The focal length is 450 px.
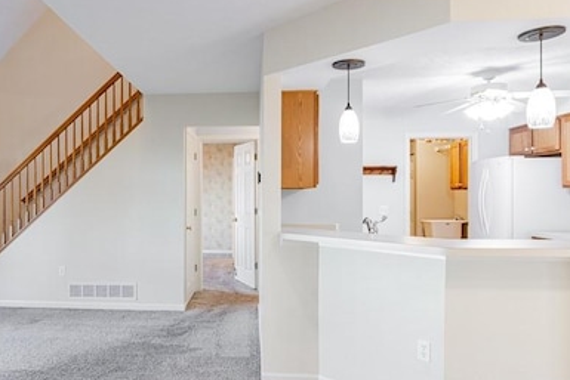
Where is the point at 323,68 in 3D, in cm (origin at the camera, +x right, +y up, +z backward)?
(23, 80, -306)

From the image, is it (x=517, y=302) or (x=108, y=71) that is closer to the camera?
(x=517, y=302)

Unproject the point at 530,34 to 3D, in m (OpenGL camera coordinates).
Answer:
(1.24, 0.80, -2.59)

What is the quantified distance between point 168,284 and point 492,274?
3.43 metres

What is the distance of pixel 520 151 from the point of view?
5290mm

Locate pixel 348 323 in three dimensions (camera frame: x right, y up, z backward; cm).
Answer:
(39, -87, -298)

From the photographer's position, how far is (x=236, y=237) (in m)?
7.05

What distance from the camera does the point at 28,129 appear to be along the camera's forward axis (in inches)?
233

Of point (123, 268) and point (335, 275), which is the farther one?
point (123, 268)

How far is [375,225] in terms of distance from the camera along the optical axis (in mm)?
4060

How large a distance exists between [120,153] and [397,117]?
342cm

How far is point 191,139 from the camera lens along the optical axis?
537cm

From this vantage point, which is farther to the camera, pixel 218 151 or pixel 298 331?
pixel 218 151

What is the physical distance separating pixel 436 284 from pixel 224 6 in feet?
6.49

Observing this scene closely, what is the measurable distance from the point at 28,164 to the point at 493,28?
528 cm

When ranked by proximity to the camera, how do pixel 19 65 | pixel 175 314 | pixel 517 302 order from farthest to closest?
1. pixel 19 65
2. pixel 175 314
3. pixel 517 302

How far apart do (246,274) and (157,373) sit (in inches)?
136

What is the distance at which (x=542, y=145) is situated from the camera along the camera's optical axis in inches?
193

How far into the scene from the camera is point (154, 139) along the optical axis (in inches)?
195

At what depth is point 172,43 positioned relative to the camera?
3.25 m

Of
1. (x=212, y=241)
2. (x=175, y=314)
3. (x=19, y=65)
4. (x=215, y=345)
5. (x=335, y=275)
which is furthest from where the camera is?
(x=212, y=241)

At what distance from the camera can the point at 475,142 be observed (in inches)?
227

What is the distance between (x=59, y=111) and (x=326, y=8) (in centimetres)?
470
